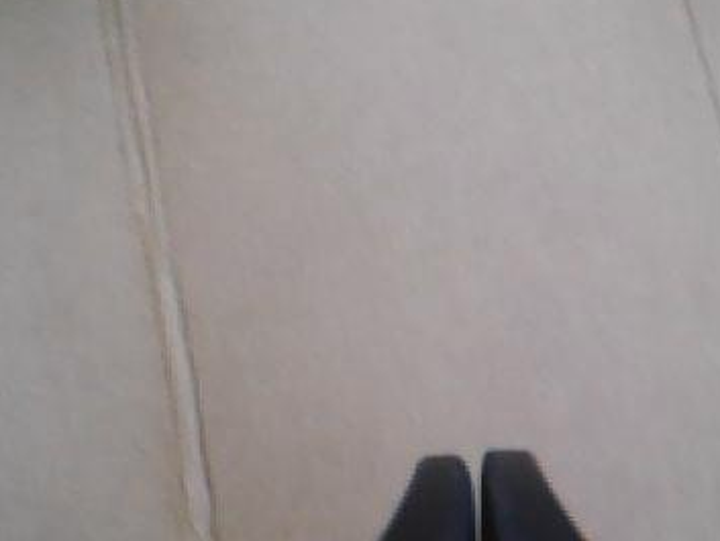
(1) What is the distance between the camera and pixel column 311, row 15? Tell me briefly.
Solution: 30.0 centimeters or so.
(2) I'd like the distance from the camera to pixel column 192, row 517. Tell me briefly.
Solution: Roughly 26.6 centimeters.
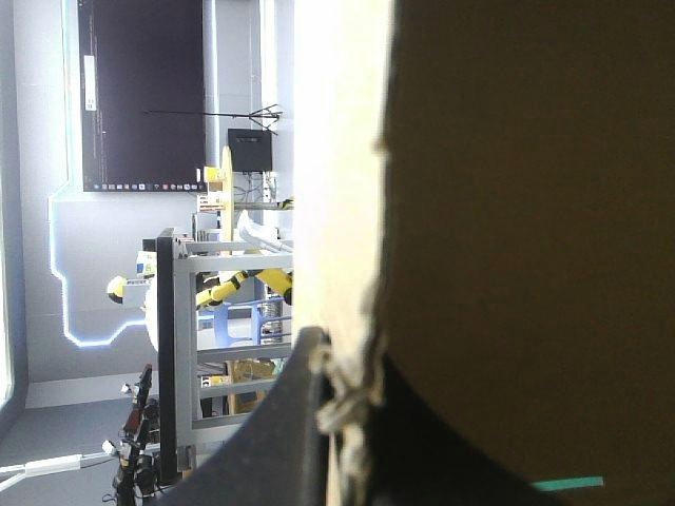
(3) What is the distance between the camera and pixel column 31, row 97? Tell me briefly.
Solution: 521.9 centimeters or so.
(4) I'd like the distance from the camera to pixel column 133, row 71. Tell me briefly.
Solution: Roughly 544.9 centimeters.
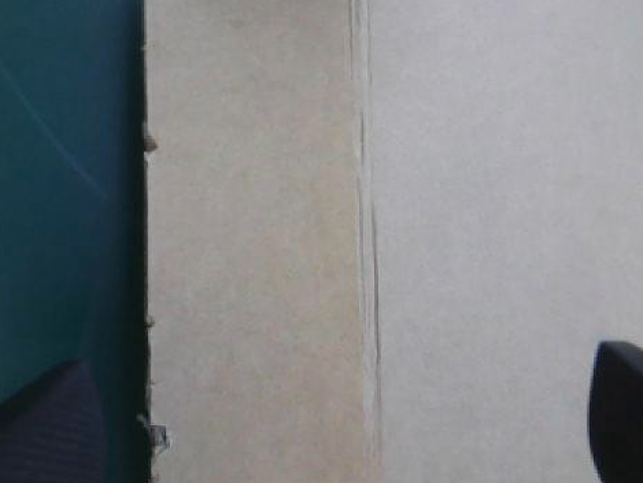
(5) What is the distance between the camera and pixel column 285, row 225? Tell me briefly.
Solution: 23.7 centimeters or so.
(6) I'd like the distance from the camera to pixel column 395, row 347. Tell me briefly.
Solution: Roughly 27.4 centimeters.
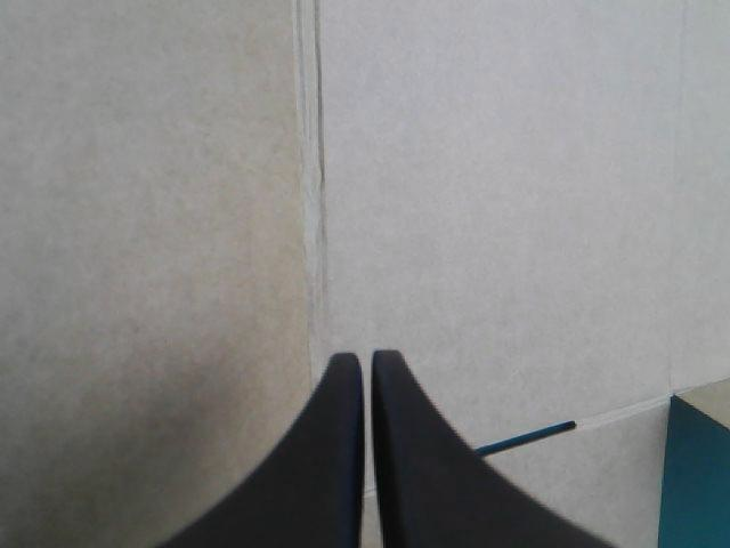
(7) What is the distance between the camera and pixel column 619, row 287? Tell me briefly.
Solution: 24.4 centimeters or so.
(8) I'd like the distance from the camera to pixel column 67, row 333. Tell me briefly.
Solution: Roughly 10.7 centimeters.
